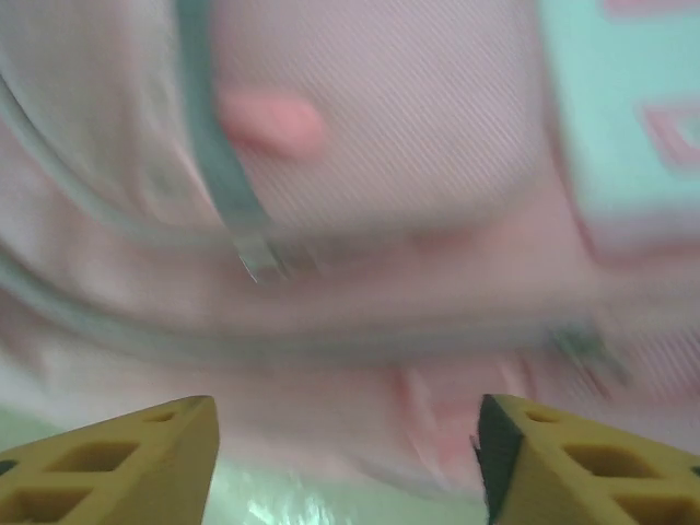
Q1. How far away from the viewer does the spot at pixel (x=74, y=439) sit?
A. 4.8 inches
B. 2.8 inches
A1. B

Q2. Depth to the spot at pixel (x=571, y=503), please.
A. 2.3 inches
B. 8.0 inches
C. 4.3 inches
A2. A

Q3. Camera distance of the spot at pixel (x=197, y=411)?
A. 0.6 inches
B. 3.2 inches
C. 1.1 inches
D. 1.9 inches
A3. B

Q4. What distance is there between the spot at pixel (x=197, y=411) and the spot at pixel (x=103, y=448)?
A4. 0.6 inches.

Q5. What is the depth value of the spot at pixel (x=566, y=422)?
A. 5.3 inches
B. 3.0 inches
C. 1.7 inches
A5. B

